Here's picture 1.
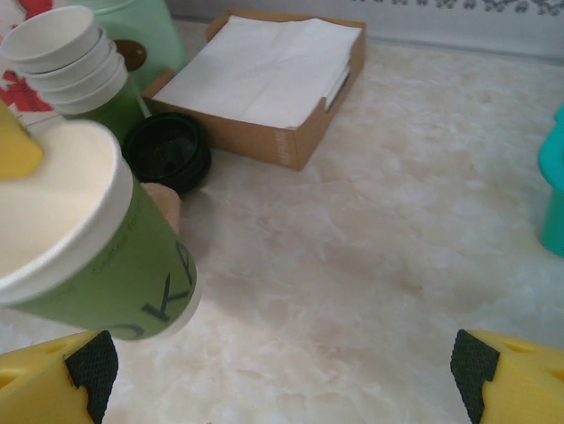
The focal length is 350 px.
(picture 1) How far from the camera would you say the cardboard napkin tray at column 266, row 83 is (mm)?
410 mm
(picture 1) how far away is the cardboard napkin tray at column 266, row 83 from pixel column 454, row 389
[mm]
351 mm
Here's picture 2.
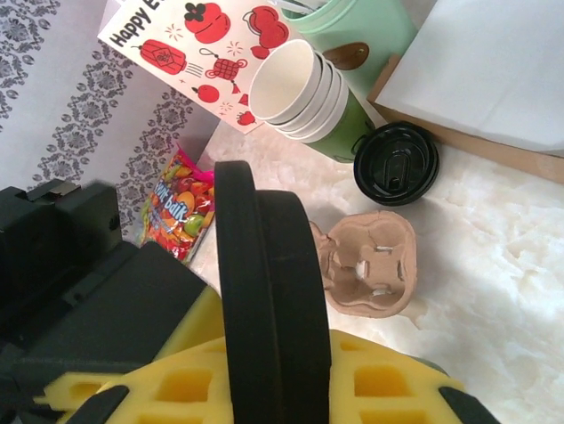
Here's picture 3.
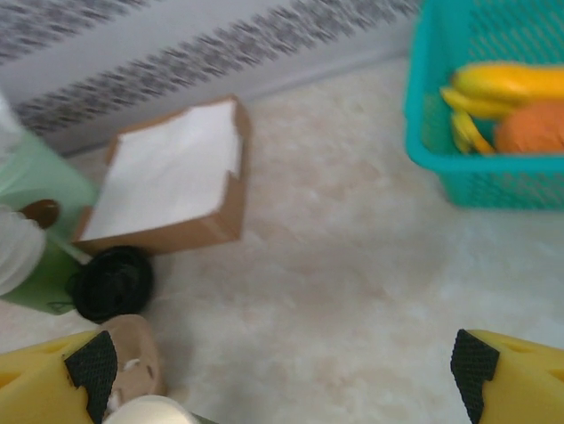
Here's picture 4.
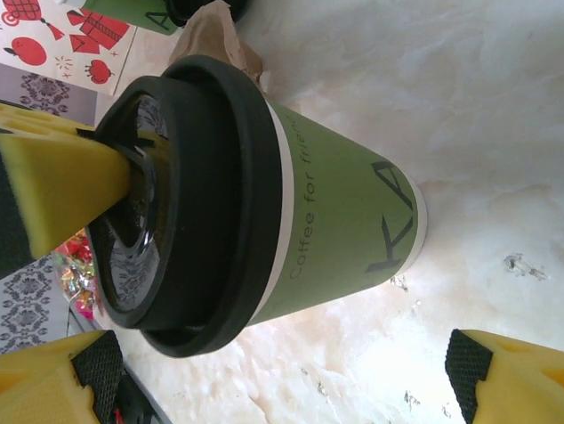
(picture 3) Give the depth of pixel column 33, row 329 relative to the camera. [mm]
444 mm
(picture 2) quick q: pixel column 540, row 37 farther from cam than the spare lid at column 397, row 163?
no
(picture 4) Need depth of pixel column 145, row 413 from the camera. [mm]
371 mm
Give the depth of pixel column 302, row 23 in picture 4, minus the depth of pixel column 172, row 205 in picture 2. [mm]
-397 mm
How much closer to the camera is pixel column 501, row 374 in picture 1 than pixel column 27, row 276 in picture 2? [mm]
39 mm
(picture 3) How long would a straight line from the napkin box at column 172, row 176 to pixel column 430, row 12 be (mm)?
347 mm
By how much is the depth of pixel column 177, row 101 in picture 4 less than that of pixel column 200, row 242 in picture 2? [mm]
544 mm
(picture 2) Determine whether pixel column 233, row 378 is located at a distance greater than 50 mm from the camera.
yes
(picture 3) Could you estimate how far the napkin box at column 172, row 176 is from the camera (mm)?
449 mm
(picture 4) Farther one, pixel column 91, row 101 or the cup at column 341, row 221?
pixel column 91, row 101
